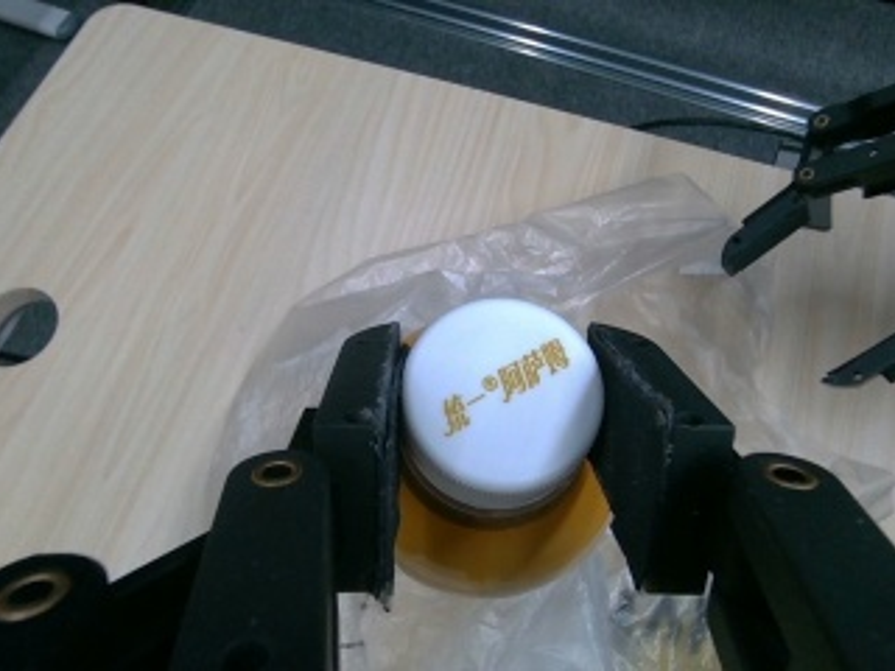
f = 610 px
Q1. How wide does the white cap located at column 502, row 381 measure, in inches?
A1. 1.2 inches

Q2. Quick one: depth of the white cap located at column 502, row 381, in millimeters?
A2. 92 millimeters

